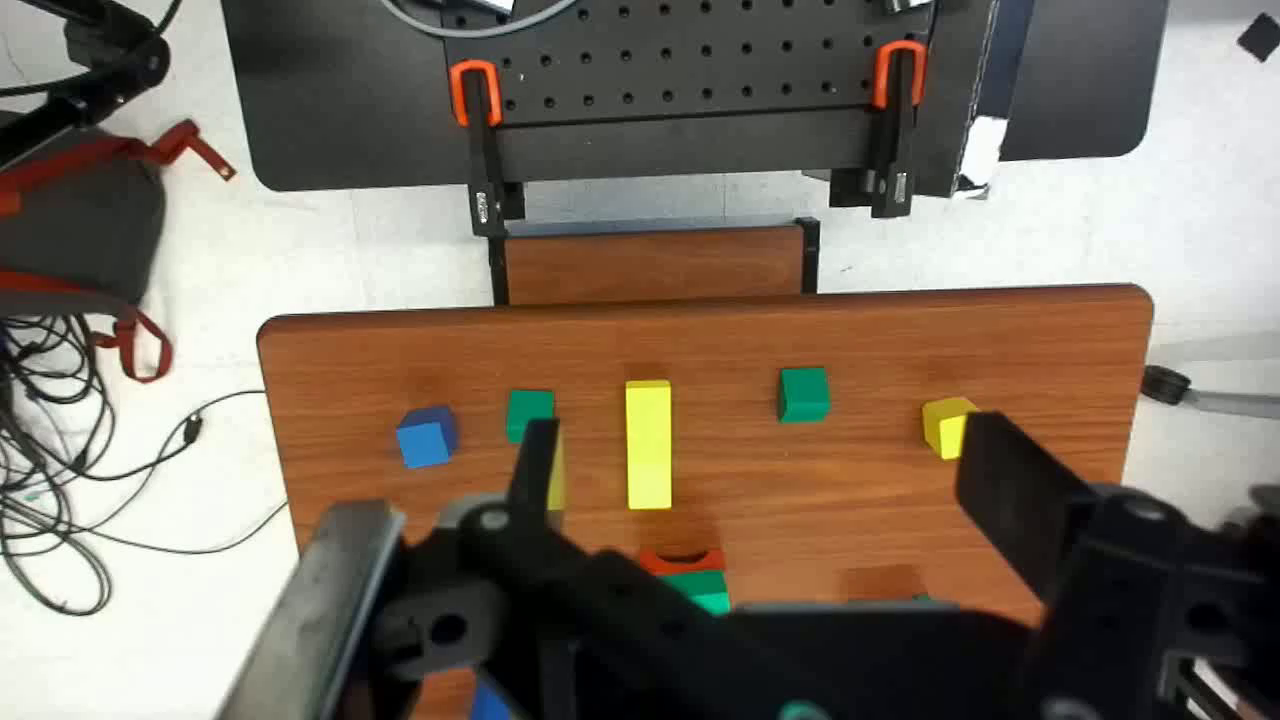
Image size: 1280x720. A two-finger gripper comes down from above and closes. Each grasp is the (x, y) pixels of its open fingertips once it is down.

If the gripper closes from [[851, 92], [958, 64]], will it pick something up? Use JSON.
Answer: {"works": true}

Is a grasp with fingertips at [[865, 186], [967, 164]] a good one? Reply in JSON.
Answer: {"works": false, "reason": "blocked"}

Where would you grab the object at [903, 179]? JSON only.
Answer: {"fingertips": [[864, 136], [926, 129]]}

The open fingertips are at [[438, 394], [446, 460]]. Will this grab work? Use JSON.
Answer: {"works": true}

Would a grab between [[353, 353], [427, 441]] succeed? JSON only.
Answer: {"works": false, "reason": "finger_hits_object"}

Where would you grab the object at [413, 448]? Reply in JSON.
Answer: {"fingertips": [[423, 381], [456, 470]]}

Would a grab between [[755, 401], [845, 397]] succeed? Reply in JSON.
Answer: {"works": true}

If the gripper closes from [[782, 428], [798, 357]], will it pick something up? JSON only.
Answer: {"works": true}

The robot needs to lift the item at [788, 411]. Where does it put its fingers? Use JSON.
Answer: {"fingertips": [[762, 395], [839, 392]]}

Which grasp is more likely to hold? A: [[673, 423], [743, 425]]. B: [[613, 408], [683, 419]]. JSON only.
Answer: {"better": "B", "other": "finger_hits_object"}

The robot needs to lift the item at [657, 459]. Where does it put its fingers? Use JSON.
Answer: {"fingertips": [[613, 439], [683, 437]]}

